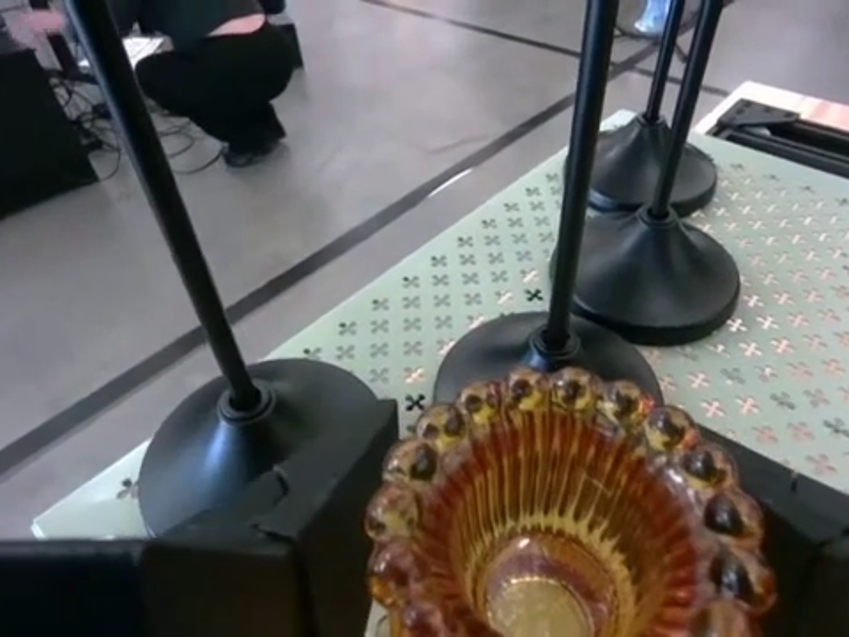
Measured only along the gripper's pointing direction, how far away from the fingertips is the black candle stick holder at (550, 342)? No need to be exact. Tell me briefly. About 5cm.
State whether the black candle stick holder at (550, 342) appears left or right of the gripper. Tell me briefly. Hmm, right.
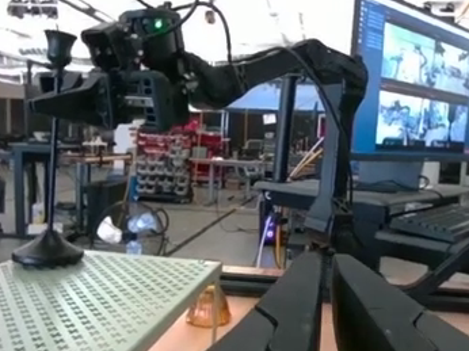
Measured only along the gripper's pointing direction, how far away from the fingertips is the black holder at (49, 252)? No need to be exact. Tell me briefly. About 32cm.
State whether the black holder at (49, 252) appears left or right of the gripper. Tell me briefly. Hmm, left.
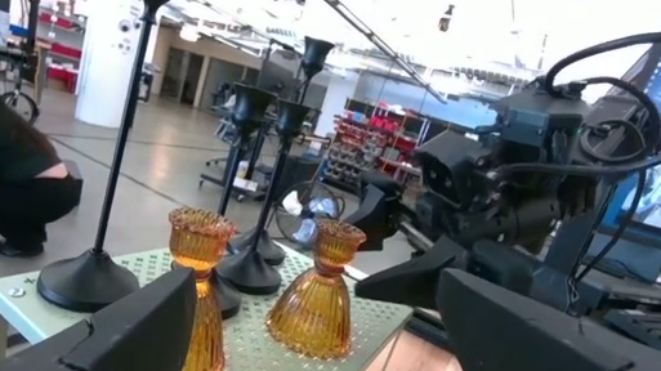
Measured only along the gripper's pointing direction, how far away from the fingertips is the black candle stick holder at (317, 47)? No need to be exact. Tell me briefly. About 34cm.
